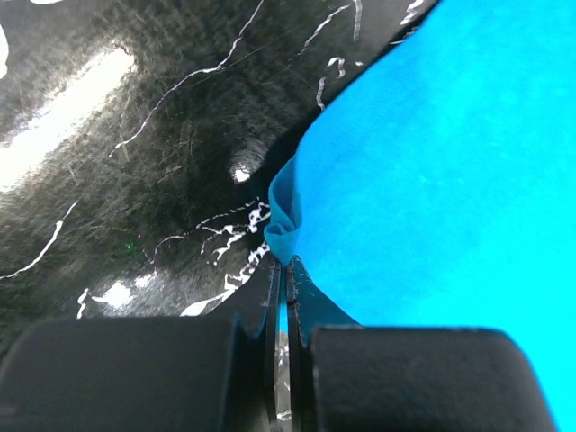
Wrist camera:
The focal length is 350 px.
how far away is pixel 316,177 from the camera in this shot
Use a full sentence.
Pixel 316,177 has a depth from the camera of 162 mm.
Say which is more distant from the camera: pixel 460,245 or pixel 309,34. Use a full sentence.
From the camera's viewpoint, the farther of pixel 460,245 and pixel 309,34 is pixel 460,245.
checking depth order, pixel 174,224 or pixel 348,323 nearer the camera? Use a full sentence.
The nearer to the camera, of pixel 174,224 and pixel 348,323, is pixel 348,323.
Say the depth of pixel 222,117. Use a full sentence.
Looking through the camera, pixel 222,117 is about 144 mm away.
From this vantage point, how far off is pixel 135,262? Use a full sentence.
The depth of pixel 135,262 is 151 mm.
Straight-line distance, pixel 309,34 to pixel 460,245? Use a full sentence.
Pixel 460,245 lies at a distance from pixel 309,34 of about 142 mm.
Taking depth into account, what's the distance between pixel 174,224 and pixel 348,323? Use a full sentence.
As the crow flies, pixel 174,224 to pixel 348,323 is 97 mm.
